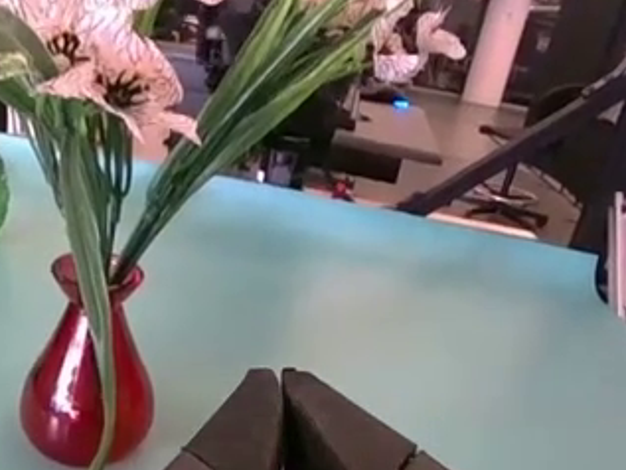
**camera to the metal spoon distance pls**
I can't find the metal spoon in this picture.

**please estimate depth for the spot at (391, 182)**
1.040 metres

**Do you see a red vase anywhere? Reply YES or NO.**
YES

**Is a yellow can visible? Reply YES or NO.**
NO

